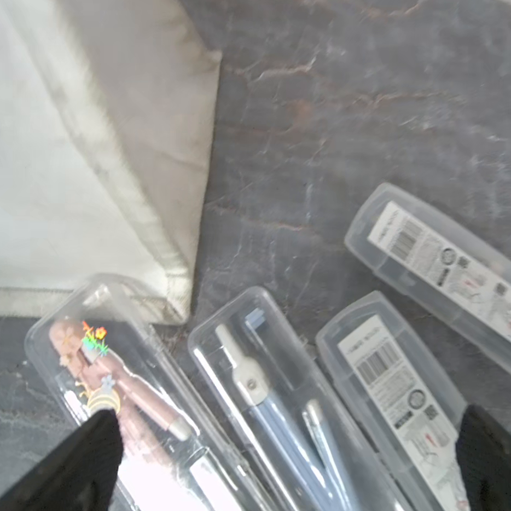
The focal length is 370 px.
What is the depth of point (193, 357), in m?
0.186
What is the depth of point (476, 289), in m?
0.192
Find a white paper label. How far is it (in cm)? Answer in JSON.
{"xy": [423, 428], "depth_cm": 17.2}
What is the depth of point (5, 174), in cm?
10.5
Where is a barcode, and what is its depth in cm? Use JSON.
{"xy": [382, 358], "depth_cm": 17.9}
